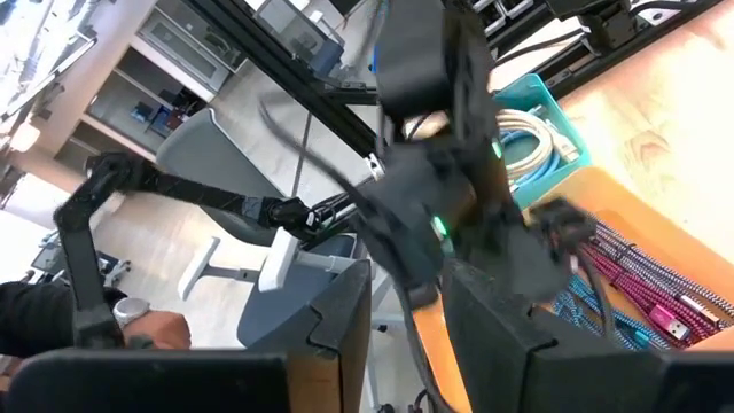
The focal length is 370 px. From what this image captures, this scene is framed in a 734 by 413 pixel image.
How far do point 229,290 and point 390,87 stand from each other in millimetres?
2870

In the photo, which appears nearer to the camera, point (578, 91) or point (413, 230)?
point (413, 230)

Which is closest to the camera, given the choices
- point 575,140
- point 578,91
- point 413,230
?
point 413,230

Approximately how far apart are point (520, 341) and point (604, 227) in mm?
398

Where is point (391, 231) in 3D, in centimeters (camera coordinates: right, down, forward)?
(1.4, 1.3, 22.4)

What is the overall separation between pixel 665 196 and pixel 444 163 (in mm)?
284

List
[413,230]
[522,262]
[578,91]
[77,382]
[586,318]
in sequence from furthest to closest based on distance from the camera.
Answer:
[578,91], [586,318], [522,262], [413,230], [77,382]

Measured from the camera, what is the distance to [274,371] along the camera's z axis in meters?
0.035

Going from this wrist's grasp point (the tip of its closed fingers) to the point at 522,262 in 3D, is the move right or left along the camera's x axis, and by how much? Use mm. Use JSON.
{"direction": "right", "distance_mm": 104}

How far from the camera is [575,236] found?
30.8 centimetres

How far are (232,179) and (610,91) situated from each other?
0.906 meters

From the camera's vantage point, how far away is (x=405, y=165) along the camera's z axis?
24.3 cm

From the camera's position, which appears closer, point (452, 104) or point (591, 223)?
point (452, 104)

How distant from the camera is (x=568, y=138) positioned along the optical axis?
17.64 inches

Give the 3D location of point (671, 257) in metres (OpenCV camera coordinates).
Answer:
(0.283, 0.045, 0.341)

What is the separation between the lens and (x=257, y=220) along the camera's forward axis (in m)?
0.668

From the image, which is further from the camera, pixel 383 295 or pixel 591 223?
pixel 383 295

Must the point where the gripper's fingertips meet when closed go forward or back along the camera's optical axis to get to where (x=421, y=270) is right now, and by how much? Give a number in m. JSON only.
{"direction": "forward", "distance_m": 0.121}

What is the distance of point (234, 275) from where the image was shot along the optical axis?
1427 millimetres

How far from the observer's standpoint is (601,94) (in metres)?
0.486

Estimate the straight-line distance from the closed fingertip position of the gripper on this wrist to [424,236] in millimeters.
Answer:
113

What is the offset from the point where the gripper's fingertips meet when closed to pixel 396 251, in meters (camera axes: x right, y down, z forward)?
(0.007, 0.008, 0.120)

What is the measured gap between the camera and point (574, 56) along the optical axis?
21.11 inches

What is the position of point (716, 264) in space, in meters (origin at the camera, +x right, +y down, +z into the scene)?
(0.301, 0.047, 0.316)

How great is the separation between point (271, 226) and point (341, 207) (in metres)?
0.147

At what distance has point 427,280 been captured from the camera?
0.234m

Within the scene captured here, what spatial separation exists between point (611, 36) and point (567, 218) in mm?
322
